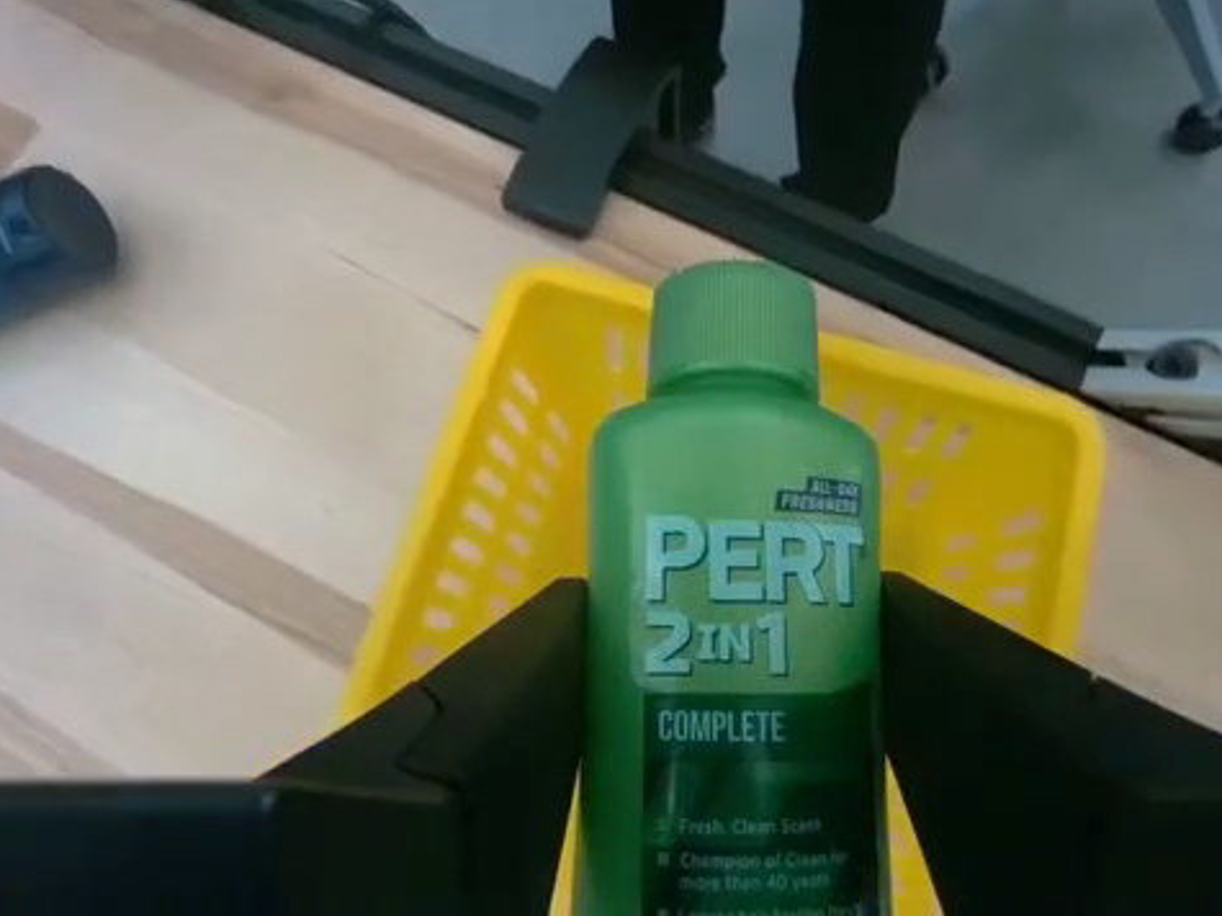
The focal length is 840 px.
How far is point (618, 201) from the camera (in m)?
0.235
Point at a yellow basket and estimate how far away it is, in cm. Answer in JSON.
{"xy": [994, 448], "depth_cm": 16.7}
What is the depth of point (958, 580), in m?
0.186
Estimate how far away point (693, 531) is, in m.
0.089
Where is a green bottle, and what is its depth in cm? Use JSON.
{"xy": [731, 796], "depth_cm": 8.3}
